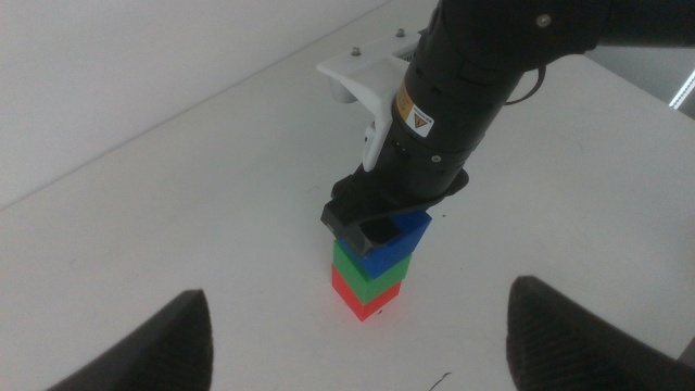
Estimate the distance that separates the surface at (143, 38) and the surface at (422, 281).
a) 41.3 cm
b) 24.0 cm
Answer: a)
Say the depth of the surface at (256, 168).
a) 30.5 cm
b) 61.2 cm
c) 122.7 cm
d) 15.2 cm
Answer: b)
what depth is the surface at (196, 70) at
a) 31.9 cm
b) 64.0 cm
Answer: b)
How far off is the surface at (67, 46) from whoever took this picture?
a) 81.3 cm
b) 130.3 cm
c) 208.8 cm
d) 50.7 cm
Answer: d)
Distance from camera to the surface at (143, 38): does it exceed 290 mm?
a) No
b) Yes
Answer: b)
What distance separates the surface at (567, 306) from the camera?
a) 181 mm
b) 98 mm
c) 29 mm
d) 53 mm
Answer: b)
